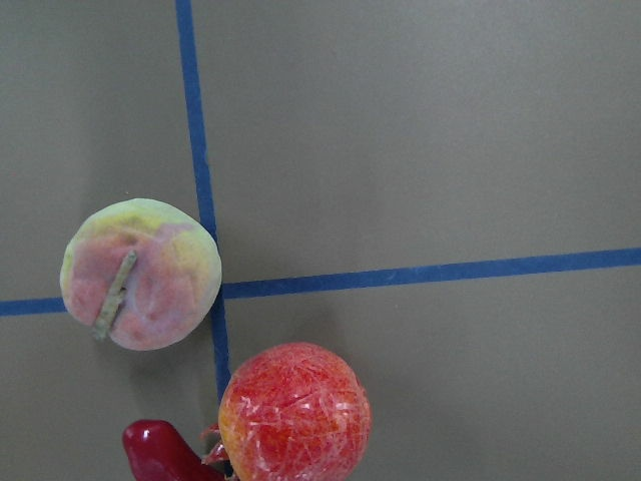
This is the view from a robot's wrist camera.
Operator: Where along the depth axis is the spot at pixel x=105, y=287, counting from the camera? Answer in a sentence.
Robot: The spot at pixel x=105, y=287 appears at a camera distance of 22.7 cm.
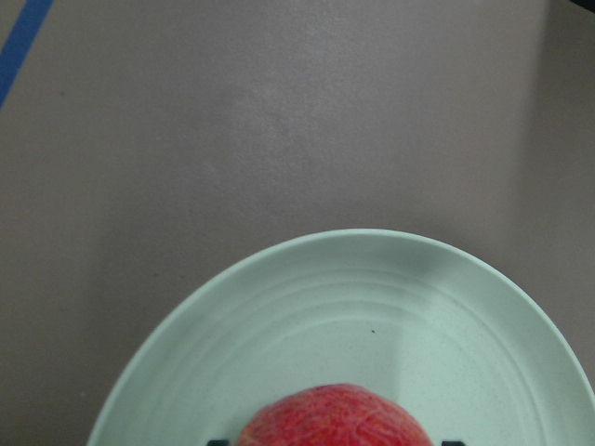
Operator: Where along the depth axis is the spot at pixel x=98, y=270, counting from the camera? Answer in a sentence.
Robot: The spot at pixel x=98, y=270 appears at a camera distance of 18.5 cm.
